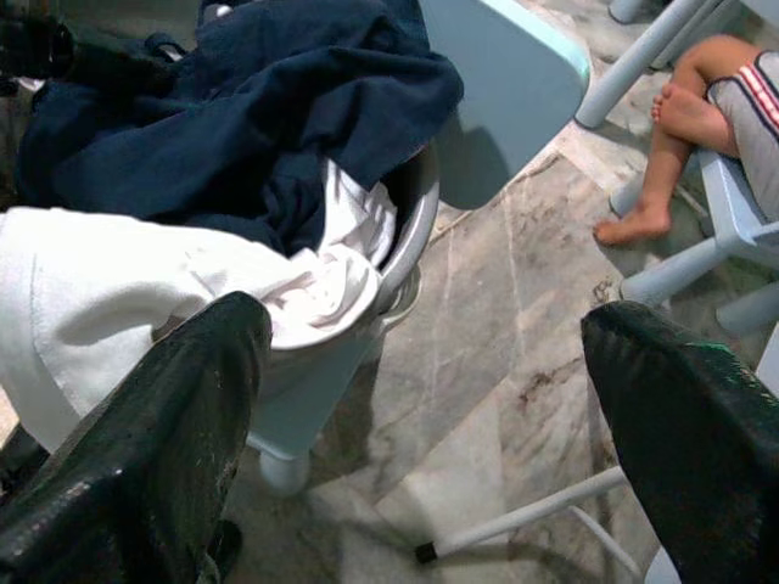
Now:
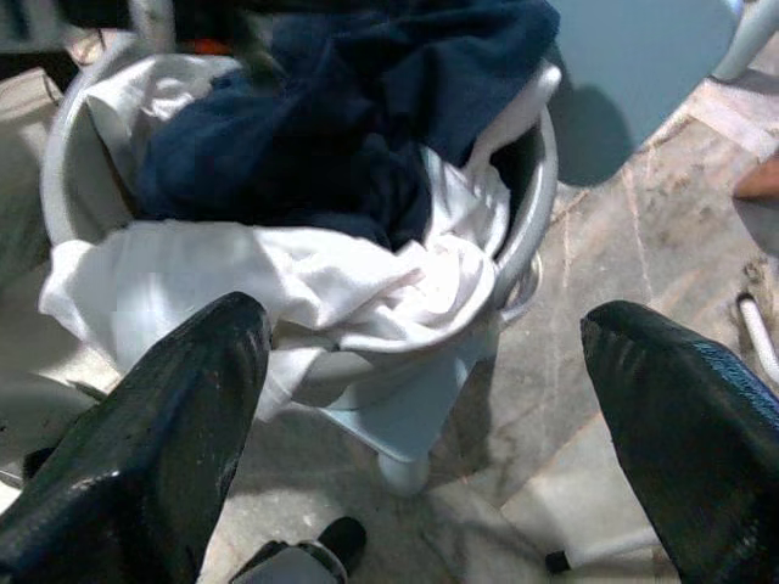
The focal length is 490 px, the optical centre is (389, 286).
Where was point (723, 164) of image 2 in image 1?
[583, 199]
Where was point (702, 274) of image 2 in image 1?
[562, 292]
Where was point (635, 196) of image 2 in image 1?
[512, 219]
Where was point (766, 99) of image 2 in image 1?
[618, 147]
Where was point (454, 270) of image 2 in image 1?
[341, 277]
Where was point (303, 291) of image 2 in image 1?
[196, 288]
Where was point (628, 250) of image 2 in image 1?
[503, 267]
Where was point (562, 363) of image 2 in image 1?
[440, 368]
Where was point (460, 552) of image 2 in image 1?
[336, 549]
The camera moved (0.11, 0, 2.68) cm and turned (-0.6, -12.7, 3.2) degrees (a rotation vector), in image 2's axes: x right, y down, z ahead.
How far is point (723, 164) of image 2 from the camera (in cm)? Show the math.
Same point in image 1: (583, 199)
Lens distortion: small
With the camera's turn undone = (583, 199) rotated by (0.6, 12.7, -3.2) degrees = (717, 167)
Disparity in x = 717 - 723 = -6 px, too small to triangulate
Depth ≈ 106.8 cm
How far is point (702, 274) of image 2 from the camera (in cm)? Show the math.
Same point in image 1: (562, 292)
Lens distortion: small
With the camera's turn undone = (562, 292) rotated by (0.6, 12.7, -3.2) degrees = (697, 273)
Disparity in x = 697 - 702 = -5 px, too small to triangulate
Depth ≈ 95.9 cm
